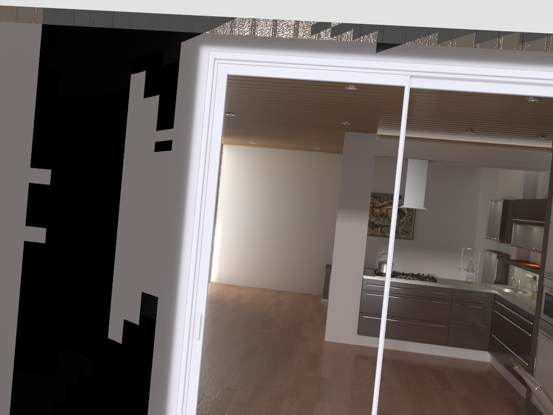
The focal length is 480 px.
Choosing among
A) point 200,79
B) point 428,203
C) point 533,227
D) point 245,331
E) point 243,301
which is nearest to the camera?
point 200,79

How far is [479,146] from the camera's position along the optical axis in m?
5.94

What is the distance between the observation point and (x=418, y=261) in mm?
8883

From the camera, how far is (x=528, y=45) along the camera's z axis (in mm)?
2577

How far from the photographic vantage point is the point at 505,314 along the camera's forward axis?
5.42 meters

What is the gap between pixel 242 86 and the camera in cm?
409

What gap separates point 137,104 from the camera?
2.85m

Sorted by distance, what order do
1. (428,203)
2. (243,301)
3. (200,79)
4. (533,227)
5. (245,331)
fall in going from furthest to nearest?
(428,203) > (243,301) > (245,331) > (533,227) > (200,79)

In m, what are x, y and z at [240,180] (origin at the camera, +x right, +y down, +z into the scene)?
(-0.71, -0.53, 9.27)

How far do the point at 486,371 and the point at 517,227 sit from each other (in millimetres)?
1806

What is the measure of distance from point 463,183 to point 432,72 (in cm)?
663

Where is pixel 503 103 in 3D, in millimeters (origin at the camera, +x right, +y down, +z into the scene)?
(1803, -827, 3812)

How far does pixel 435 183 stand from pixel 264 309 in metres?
3.94

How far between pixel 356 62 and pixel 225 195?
22.3 ft

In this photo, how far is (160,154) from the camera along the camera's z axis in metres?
2.84

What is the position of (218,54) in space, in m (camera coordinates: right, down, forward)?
(-0.33, -0.89, 2.79)

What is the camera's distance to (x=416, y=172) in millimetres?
6083

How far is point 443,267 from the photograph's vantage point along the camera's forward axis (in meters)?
8.83

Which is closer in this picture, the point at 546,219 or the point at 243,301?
the point at 546,219

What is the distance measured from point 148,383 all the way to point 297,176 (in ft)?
21.6

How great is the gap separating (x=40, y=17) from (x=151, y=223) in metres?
1.43

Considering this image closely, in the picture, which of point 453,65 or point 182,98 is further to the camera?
point 182,98

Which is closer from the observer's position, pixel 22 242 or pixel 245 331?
pixel 22 242
